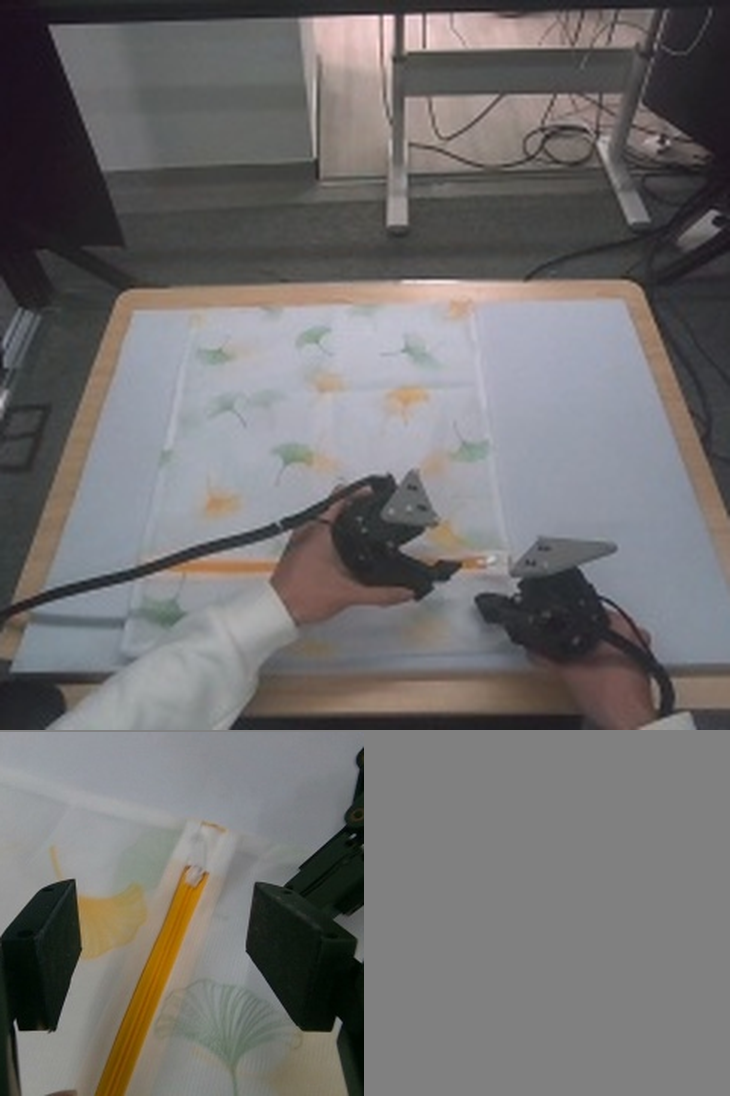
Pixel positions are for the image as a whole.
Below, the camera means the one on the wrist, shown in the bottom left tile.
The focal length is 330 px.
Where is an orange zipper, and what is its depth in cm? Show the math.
Location: (155, 983)
Endpoints: (139, 979), (164, 989)
Span in the image = sqrt((164 - 139)**2 + (989 - 979)**2) = 27 px
Physical span ~ 1.1 cm
Depth = focal length * physical span / span in the image = 330 * 1.1 / 27 = 13.4 cm
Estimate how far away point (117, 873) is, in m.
0.16
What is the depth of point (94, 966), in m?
0.14
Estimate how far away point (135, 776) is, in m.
0.19
